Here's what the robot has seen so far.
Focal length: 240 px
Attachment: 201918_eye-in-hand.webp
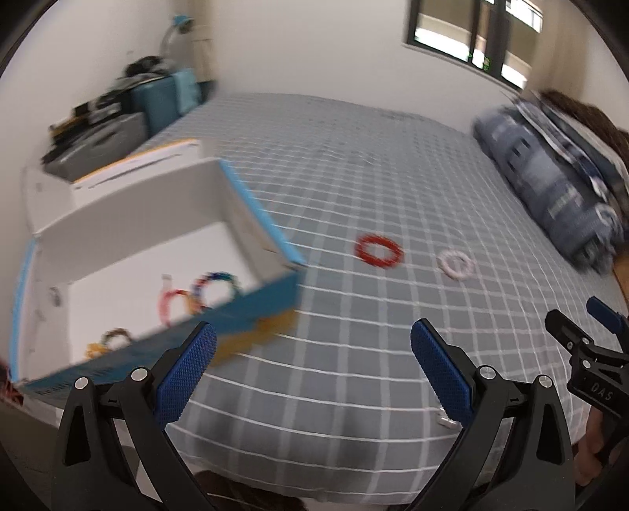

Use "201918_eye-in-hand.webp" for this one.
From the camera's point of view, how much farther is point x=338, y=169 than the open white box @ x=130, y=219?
0.324 meters
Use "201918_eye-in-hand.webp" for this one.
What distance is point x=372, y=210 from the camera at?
0.477 meters
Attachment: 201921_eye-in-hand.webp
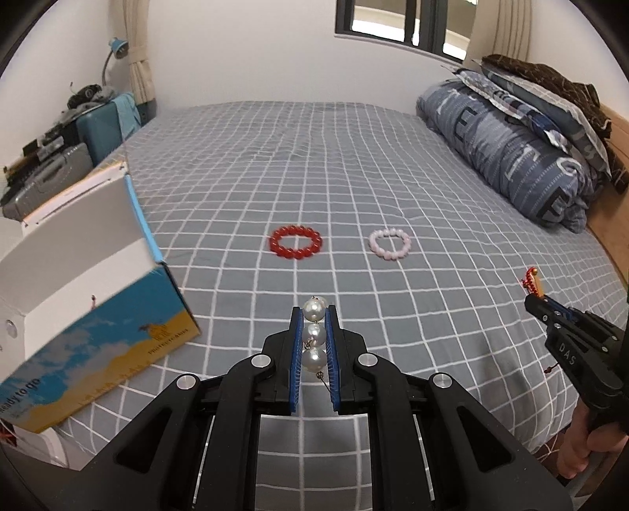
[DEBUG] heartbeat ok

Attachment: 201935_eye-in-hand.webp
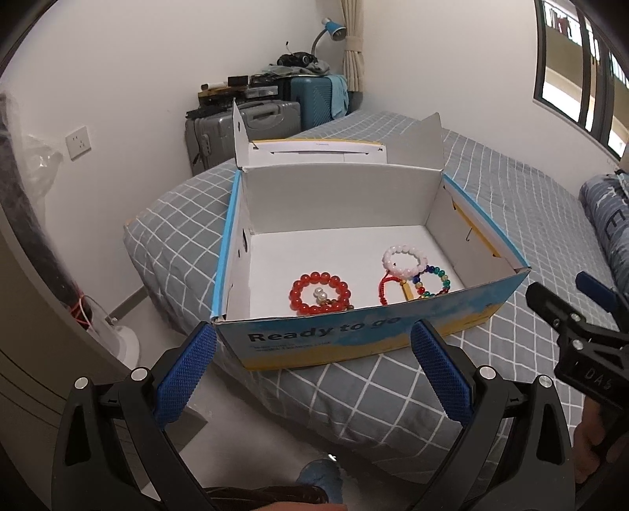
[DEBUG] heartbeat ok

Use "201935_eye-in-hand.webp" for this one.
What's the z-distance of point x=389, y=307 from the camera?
0.175 meters
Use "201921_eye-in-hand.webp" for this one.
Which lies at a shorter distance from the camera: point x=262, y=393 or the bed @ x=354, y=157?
point x=262, y=393
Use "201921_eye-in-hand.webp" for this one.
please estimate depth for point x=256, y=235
0.369 meters
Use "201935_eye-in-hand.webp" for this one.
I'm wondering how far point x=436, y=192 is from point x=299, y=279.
0.287 meters
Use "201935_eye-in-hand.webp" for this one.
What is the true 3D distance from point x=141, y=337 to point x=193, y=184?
0.729 meters
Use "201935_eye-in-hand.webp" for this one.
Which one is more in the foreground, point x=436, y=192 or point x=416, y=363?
point x=416, y=363
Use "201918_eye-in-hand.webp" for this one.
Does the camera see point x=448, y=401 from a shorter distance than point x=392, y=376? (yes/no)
yes
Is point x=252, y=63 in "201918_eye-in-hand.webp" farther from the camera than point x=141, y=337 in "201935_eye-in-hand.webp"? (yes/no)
yes
